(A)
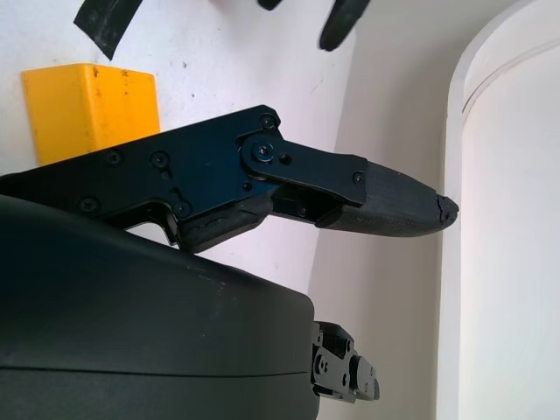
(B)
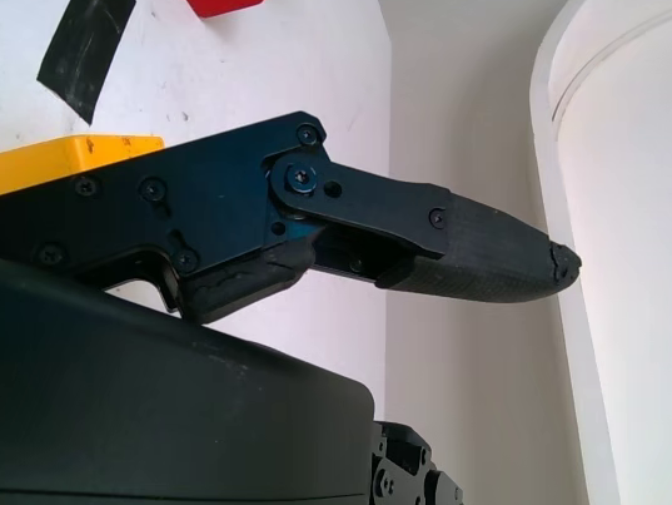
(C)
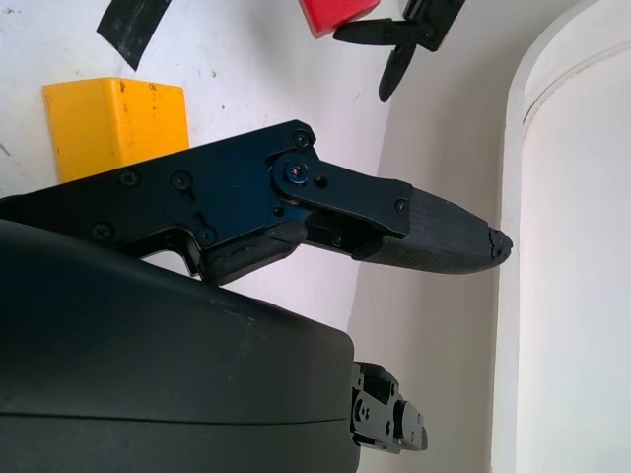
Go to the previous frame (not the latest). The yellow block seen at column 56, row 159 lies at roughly 15.6 centimeters from the camera.
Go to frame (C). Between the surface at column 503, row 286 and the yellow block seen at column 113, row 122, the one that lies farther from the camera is the surface at column 503, row 286.
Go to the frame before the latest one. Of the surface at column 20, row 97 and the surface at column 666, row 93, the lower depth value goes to the surface at column 20, row 97.
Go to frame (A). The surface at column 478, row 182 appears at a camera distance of 94.0 centimeters.
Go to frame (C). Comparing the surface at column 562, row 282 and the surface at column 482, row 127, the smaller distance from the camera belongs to the surface at column 562, row 282.
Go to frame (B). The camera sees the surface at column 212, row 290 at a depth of 8.2 centimeters.
